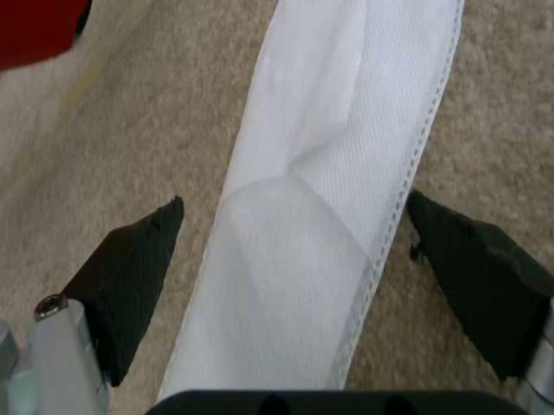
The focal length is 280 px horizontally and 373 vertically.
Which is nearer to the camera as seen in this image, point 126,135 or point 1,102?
point 126,135

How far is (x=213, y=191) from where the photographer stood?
182 millimetres

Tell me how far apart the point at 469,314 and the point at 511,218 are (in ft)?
0.165

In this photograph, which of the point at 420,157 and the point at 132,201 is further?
the point at 132,201

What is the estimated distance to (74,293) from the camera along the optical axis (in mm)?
72

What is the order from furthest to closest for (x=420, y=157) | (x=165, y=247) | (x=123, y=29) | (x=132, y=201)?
(x=123, y=29), (x=132, y=201), (x=420, y=157), (x=165, y=247)

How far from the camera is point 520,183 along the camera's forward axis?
11.8 cm

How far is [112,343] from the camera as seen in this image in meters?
0.075

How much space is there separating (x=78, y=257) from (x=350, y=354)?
0.212 metres

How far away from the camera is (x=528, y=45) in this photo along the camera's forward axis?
129 millimetres

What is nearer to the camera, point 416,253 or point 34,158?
point 416,253

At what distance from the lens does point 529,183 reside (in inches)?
4.62

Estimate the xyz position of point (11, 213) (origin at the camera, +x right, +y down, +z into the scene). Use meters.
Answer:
(-0.270, 0.001, 0.283)

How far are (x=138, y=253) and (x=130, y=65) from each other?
230 millimetres

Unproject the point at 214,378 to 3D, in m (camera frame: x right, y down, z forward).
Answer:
(-0.033, 0.065, 0.144)

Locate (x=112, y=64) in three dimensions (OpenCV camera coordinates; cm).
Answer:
(-16.6, -11.1, 28.0)

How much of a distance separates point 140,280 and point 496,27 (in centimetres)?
17.9

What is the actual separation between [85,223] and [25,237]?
8.6cm

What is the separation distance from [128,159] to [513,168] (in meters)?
0.246

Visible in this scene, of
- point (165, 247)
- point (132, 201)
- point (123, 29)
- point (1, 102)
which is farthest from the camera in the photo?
point (1, 102)

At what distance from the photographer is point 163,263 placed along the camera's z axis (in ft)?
0.348

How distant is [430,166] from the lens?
0.444ft

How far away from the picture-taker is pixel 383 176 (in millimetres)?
134
